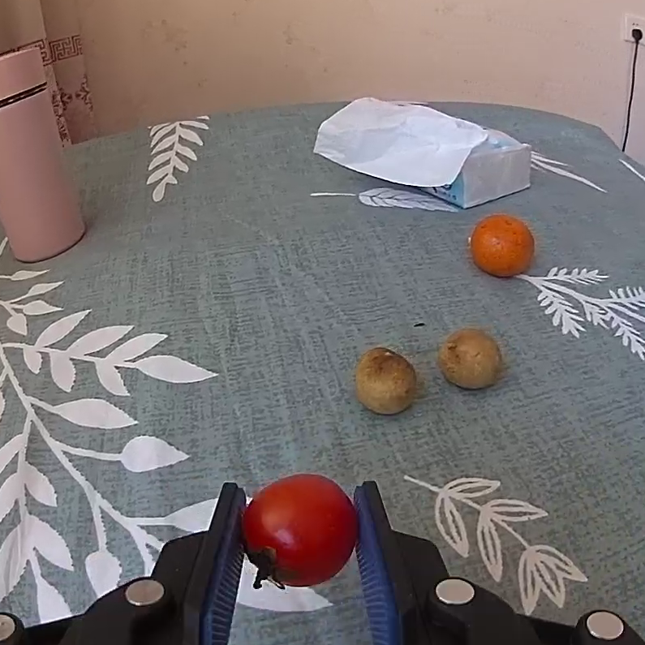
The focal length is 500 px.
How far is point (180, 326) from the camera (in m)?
0.26
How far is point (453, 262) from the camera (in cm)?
29.5
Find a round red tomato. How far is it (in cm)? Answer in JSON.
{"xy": [302, 524], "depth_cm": 10.5}
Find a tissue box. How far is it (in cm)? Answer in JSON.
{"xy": [496, 169], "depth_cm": 34.3}
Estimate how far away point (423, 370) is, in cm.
22.8
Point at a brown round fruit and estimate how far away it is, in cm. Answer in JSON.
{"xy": [383, 378], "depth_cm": 19.8}
